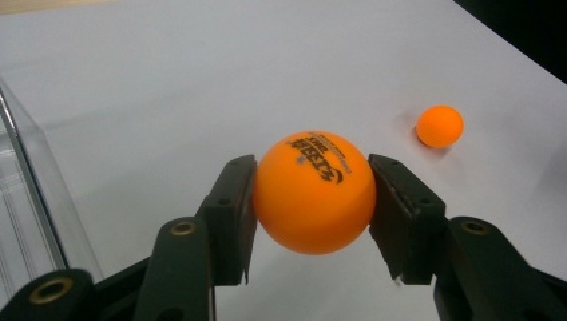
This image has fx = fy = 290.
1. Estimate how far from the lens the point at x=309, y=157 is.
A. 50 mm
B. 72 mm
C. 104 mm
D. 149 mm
B. 72 mm
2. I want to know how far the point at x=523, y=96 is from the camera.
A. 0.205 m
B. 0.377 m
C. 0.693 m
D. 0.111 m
B. 0.377 m
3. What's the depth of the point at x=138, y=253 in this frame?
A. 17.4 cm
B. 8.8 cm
A. 17.4 cm
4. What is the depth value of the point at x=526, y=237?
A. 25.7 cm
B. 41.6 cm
A. 25.7 cm
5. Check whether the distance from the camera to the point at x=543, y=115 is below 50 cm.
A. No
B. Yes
B. Yes
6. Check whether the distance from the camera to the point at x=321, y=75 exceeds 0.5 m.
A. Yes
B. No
B. No
